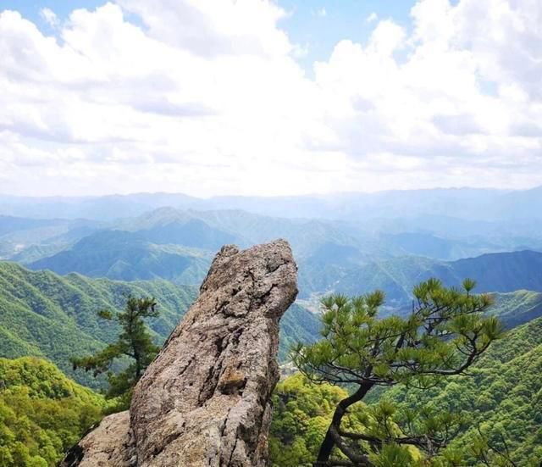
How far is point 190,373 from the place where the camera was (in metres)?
8.94

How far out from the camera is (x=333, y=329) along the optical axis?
885 centimetres

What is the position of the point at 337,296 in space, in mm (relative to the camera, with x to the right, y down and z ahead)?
(1467, 1383, 9133)

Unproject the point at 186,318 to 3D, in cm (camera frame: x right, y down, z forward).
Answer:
(-239, 241, 1175)

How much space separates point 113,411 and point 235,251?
18.9m

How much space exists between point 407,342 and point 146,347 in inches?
1080

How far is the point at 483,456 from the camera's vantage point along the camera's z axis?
22.4ft

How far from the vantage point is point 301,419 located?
42.1 meters

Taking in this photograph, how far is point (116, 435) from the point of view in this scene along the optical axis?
9594mm

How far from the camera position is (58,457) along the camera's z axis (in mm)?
43875

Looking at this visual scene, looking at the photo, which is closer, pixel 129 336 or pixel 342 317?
pixel 342 317

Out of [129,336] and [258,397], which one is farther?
[129,336]

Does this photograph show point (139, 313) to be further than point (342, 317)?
Yes

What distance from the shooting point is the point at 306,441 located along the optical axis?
126 ft

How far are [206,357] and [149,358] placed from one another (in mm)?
25375

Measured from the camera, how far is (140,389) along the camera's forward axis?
30.5 ft

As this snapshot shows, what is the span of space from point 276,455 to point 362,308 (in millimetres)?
13429

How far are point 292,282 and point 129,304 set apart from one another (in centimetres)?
2380

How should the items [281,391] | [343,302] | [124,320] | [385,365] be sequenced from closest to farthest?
1. [385,365]
2. [343,302]
3. [124,320]
4. [281,391]

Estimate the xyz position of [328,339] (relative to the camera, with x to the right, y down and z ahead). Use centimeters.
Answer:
(120, 223, 872)

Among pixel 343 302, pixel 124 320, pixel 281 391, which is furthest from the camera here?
pixel 281 391

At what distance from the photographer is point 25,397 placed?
63250 millimetres

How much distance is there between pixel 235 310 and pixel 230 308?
20 cm
